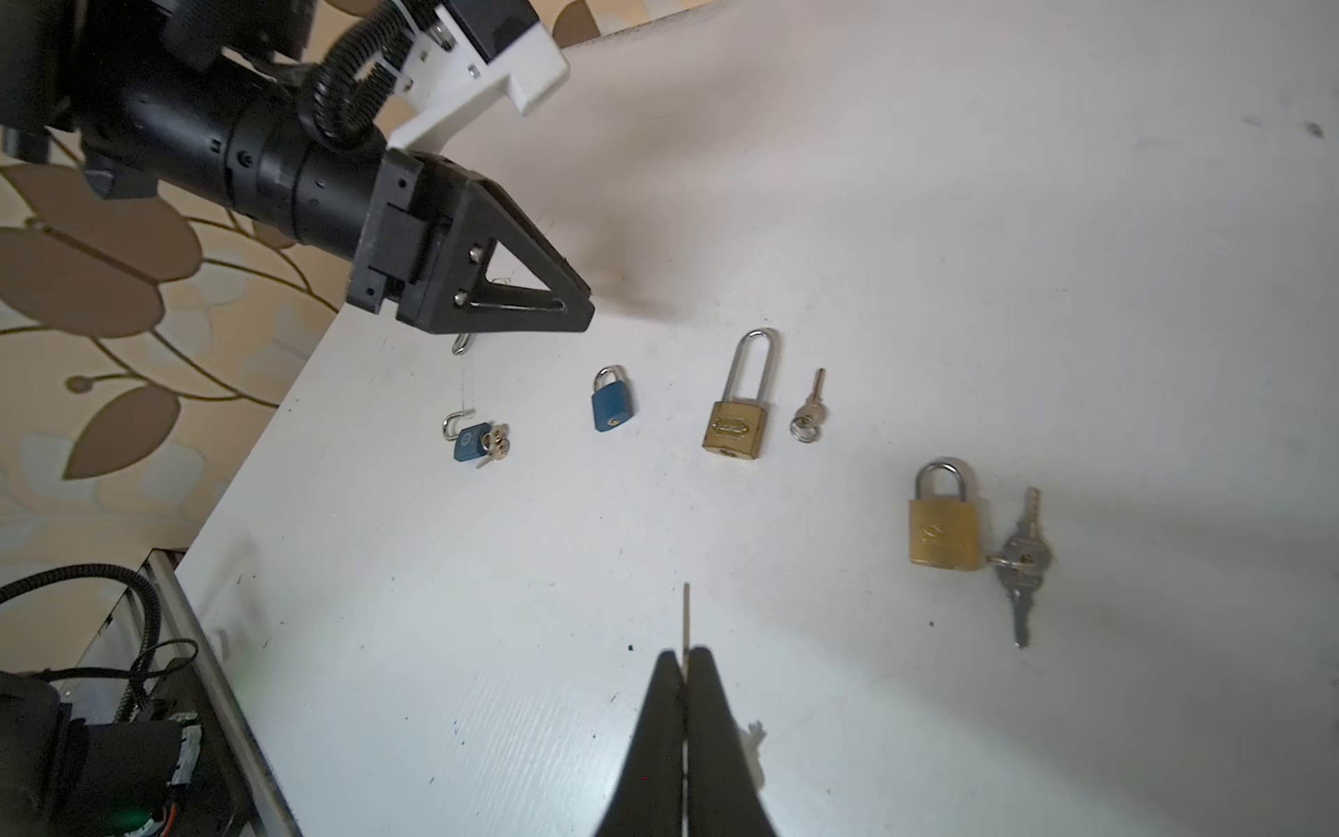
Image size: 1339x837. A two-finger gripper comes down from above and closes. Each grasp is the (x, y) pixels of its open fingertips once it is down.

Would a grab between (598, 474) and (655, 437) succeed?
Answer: No

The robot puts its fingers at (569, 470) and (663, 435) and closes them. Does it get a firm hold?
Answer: No

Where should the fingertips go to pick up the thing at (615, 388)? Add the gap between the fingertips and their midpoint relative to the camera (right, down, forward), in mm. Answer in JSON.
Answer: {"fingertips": [[585, 420], [644, 395]], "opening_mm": 46, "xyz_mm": [-47, 1, 308]}

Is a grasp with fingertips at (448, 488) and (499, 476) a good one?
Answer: No

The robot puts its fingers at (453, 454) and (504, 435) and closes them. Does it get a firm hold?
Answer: Yes

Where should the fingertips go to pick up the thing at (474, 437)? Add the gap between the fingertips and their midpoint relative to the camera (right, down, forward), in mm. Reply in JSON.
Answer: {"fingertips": [[473, 471], [482, 419]], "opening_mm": 40, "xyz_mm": [-159, 27, 356]}

